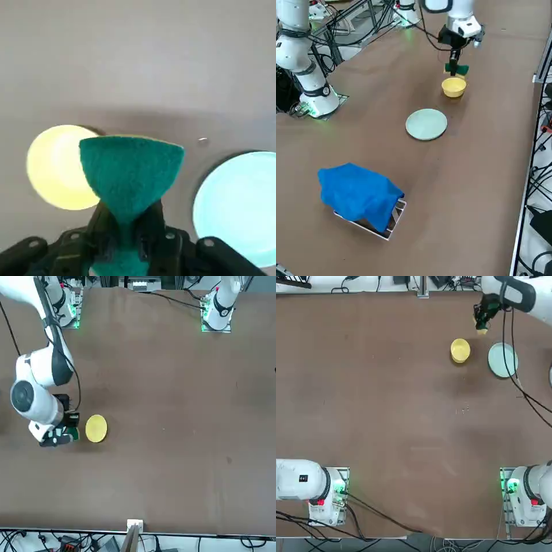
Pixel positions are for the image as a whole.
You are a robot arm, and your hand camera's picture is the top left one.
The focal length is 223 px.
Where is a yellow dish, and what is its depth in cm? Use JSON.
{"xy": [60, 166], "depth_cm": 33.7}
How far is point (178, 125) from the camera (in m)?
0.322
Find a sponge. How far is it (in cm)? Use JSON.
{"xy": [131, 172], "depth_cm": 12.0}
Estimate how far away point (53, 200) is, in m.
0.310
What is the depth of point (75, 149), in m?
0.332
